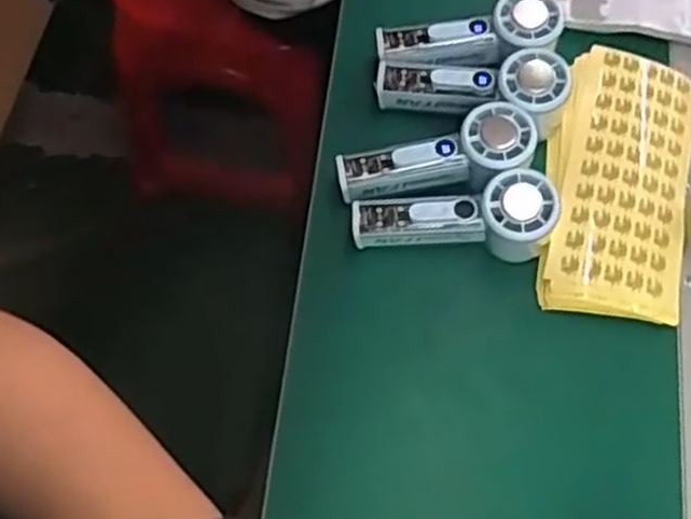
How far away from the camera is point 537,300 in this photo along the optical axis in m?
0.605

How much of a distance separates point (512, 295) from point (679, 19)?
0.992ft

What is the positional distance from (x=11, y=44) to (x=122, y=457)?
107.5 centimetres

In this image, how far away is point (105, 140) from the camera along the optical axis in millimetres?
1543

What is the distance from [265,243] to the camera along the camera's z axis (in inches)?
47.49

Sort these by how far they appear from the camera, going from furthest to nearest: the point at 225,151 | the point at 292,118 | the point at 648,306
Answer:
the point at 225,151, the point at 292,118, the point at 648,306

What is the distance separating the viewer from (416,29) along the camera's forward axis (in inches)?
25.73

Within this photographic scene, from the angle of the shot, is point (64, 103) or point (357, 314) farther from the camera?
point (64, 103)

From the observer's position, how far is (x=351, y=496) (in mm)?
579

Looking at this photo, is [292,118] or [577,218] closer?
[577,218]

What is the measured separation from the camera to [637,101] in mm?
643

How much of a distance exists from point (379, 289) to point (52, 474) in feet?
1.178

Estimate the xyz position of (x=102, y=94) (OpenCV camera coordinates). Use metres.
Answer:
(-0.445, -0.308, 1.551)

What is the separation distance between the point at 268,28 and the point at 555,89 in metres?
0.497

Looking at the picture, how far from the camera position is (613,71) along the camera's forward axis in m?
0.658

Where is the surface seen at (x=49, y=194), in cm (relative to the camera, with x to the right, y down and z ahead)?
(-51.5, -11.4, 147.3)

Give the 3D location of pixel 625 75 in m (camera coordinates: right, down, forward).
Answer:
(0.239, -0.157, 0.654)

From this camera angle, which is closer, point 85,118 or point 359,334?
point 359,334

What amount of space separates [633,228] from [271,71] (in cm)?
61.6

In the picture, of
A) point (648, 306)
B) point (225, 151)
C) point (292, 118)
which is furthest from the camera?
point (225, 151)

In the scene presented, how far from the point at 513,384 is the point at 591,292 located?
3.65 inches

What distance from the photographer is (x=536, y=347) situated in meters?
0.601

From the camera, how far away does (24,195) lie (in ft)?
4.887
